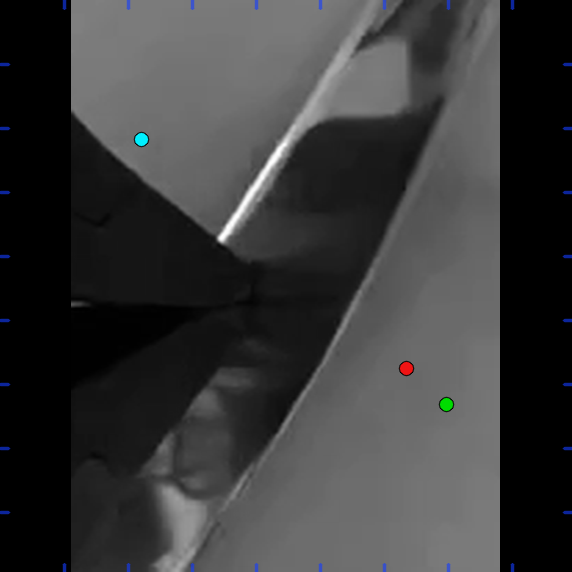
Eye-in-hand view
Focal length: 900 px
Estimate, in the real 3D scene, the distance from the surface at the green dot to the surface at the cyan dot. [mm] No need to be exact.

48

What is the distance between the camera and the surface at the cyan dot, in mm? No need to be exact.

109

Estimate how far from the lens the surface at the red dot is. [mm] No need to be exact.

100

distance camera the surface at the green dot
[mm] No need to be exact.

99

